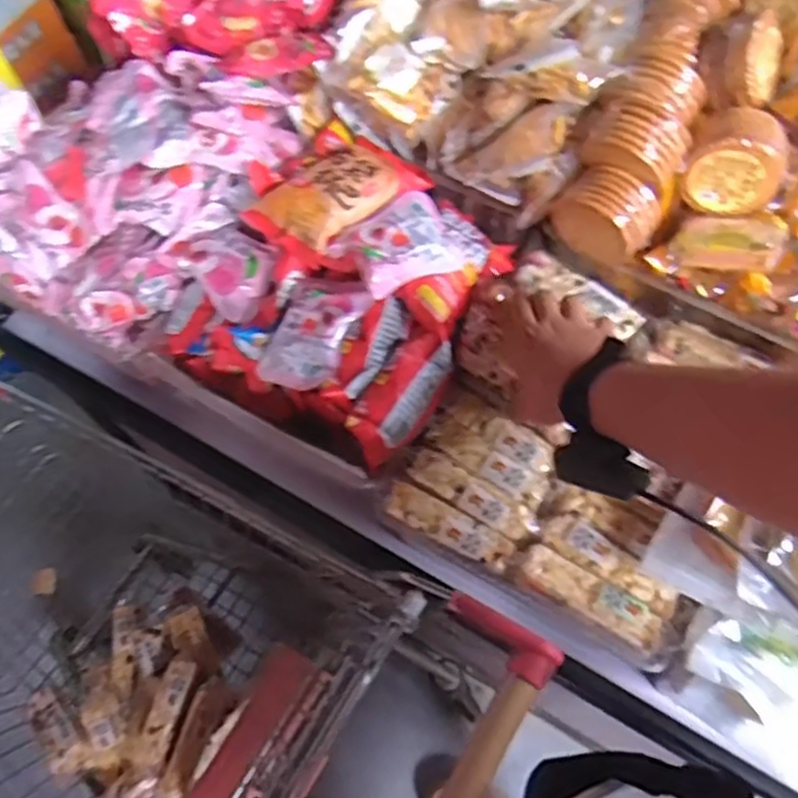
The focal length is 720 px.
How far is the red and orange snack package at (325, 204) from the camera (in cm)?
69.7
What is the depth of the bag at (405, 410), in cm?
66.7
